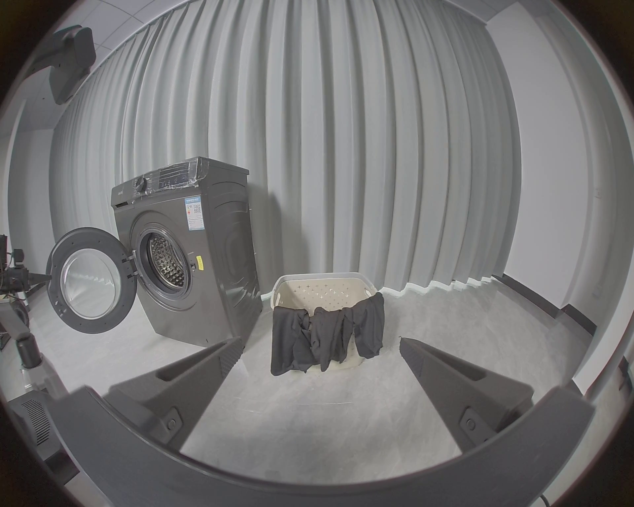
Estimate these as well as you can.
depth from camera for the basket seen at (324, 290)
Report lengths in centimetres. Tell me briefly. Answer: From the lens, the basket seen at (324, 290) is about 78 cm away.
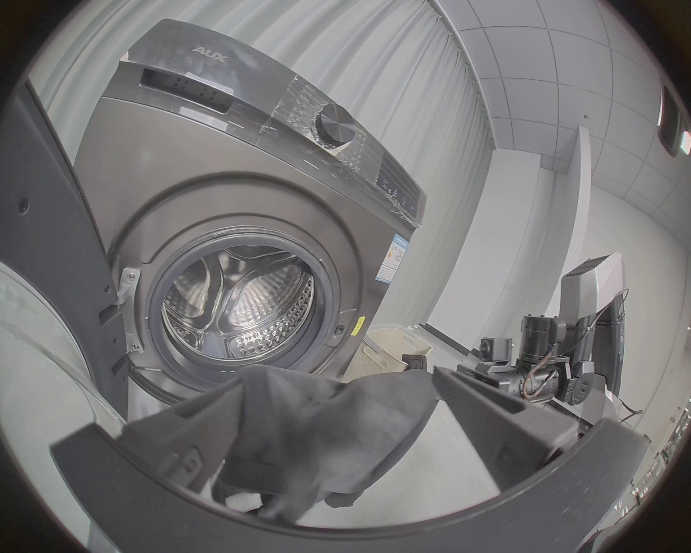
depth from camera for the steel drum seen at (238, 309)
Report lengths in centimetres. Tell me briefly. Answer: From the lens, the steel drum seen at (238, 309) is about 54 cm away.
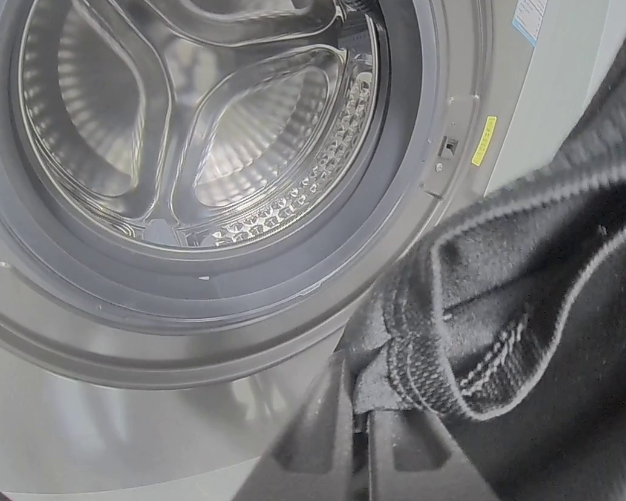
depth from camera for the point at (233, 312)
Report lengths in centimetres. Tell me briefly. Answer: From the lens, the point at (233, 312) is about 25 cm away.
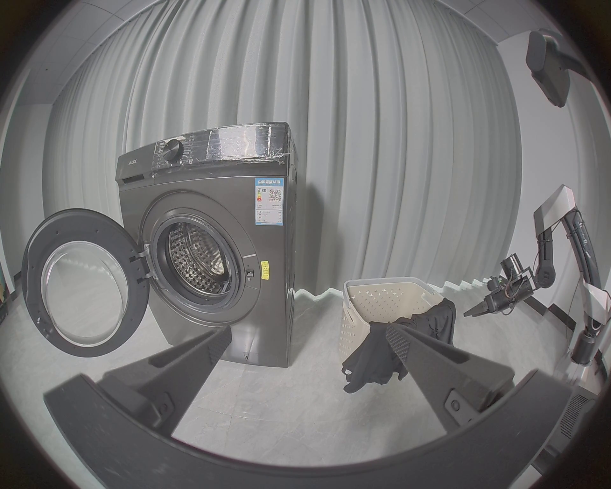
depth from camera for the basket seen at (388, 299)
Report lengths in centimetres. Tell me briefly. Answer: From the lens, the basket seen at (388, 299) is about 68 cm away.
